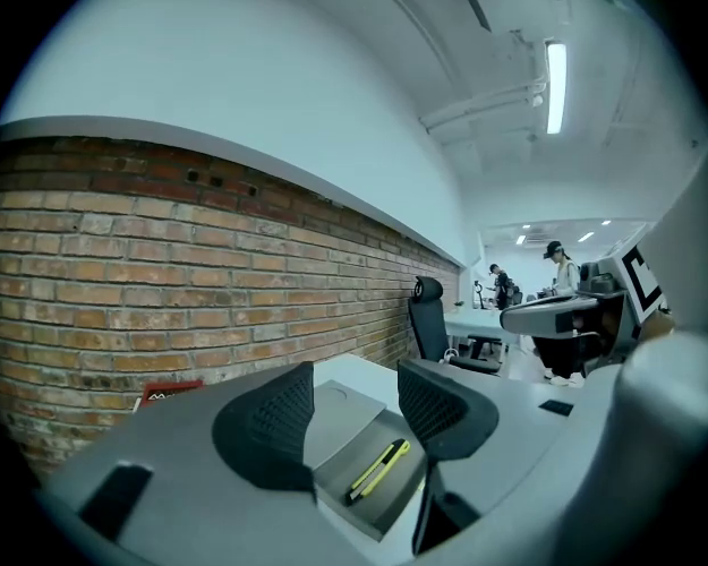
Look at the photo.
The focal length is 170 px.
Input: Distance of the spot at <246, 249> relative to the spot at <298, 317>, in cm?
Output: 28.8
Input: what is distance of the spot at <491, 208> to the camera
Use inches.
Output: 86.3
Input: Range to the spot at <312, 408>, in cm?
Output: 8.6
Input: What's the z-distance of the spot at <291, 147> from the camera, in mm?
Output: 408
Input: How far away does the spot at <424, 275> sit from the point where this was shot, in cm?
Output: 138.5
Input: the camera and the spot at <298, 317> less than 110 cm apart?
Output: Yes.
